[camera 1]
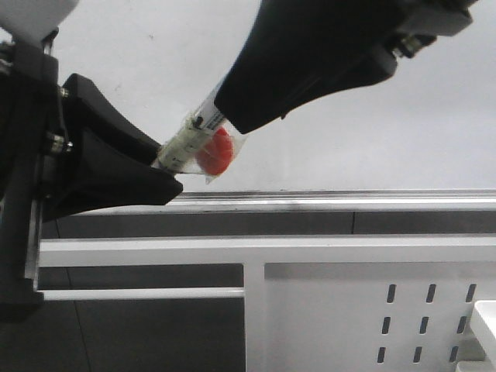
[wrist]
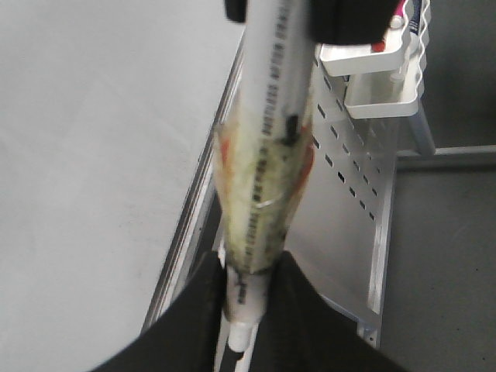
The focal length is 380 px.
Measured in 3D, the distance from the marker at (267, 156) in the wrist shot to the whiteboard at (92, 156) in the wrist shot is 12.4 cm.
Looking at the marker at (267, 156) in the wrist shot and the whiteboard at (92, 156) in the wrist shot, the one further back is the whiteboard.
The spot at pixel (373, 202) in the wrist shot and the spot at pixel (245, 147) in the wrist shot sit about 53.0 cm from each other.
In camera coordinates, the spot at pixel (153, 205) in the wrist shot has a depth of 20.4 cm.
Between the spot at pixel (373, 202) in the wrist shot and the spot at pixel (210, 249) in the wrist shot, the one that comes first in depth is the spot at pixel (210, 249) in the wrist shot.
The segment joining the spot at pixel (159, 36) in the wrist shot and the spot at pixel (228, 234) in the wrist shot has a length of 15.3 cm.
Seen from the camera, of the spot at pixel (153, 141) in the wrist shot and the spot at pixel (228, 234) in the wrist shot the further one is the spot at pixel (153, 141) in the wrist shot.
